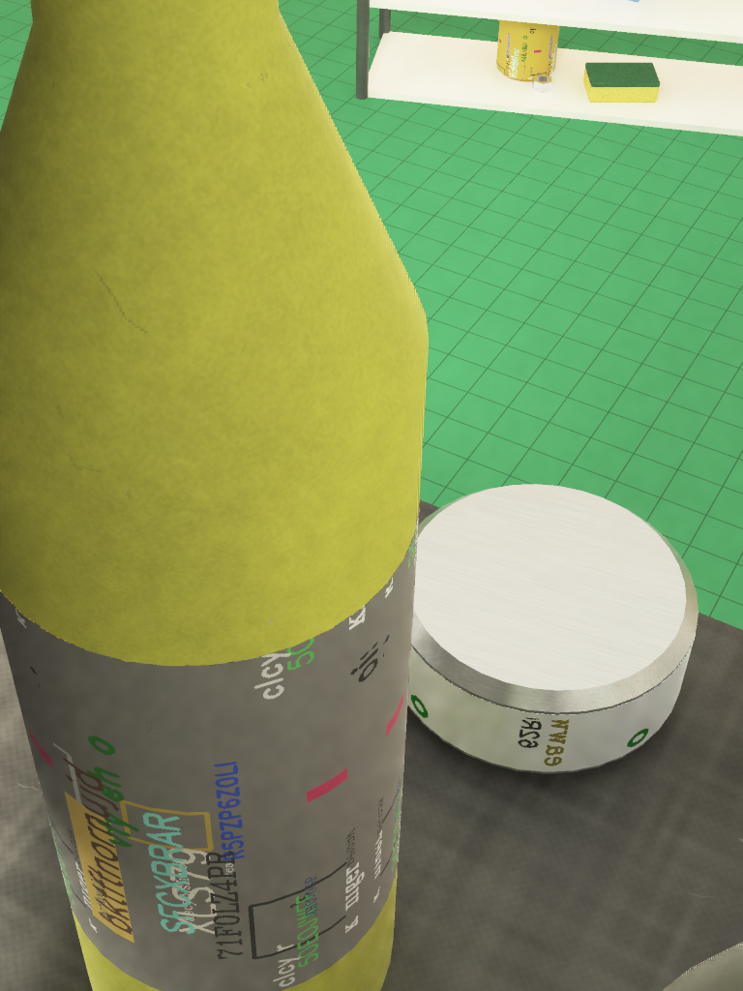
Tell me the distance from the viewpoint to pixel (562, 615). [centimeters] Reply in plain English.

From the lens, pixel (562, 615) is about 37.8 centimeters away.

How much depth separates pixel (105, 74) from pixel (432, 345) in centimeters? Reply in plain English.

Taking pixel (105, 74) as the reference, pixel (432, 345) is farther away by 139.5 centimeters.

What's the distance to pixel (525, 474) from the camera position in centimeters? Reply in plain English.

Along the camera's viewing axis, pixel (525, 474) is 141.7 centimeters out.

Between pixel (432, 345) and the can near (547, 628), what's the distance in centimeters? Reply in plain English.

Pixel (432, 345) and the can near (547, 628) are 121.0 centimeters apart.

